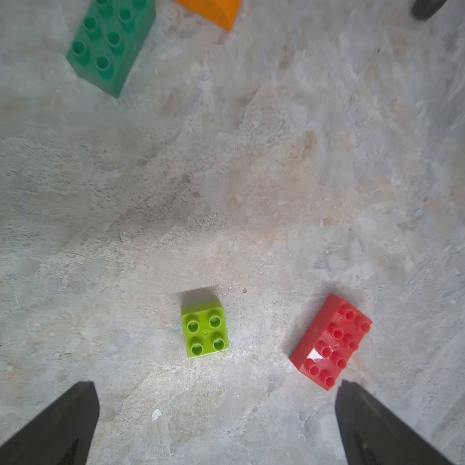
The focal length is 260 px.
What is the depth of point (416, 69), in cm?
20.7
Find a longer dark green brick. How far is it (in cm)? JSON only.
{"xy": [112, 44], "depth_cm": 16.1}
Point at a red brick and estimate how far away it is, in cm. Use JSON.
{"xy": [331, 342], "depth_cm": 20.0}
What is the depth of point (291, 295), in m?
0.211
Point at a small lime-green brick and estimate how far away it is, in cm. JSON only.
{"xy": [205, 329], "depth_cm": 18.5}
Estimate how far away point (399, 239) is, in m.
0.218
